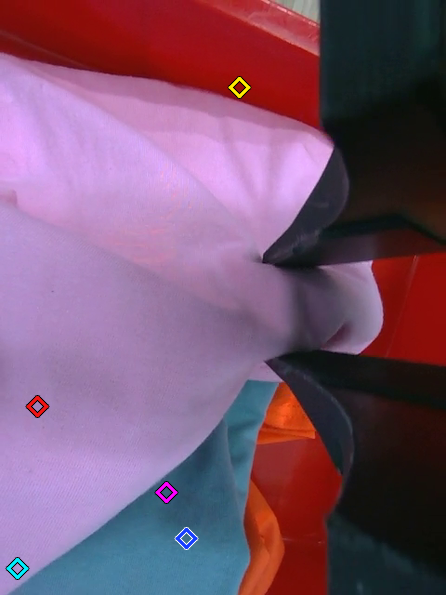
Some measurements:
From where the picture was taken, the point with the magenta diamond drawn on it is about 5.5 inches away.
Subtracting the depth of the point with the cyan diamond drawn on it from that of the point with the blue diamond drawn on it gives 1.1 inches.
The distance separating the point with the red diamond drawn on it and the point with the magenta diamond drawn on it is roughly 2.6 inches.
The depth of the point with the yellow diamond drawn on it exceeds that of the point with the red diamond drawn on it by 2.9 inches.
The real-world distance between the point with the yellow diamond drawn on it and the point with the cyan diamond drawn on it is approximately 8.1 inches.
